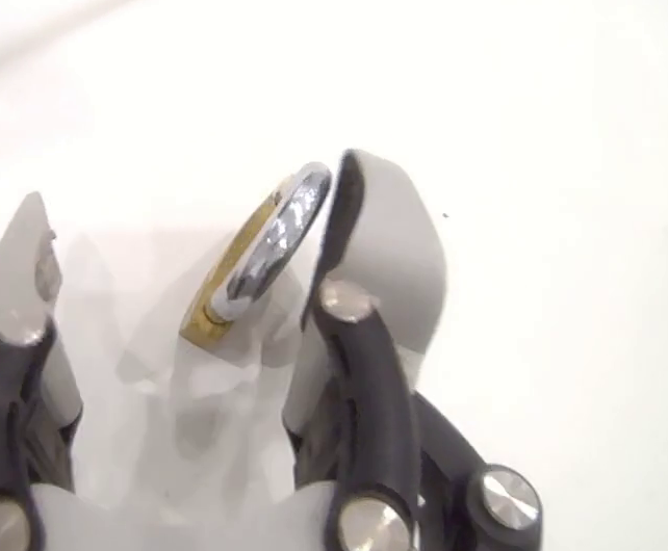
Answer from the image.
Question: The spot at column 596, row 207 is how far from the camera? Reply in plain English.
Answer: 19.6cm or so.

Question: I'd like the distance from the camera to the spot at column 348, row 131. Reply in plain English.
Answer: 16.8cm from the camera.

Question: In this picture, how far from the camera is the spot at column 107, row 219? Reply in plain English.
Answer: It's about 13.7cm away.

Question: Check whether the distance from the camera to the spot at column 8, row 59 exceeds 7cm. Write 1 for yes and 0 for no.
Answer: 1

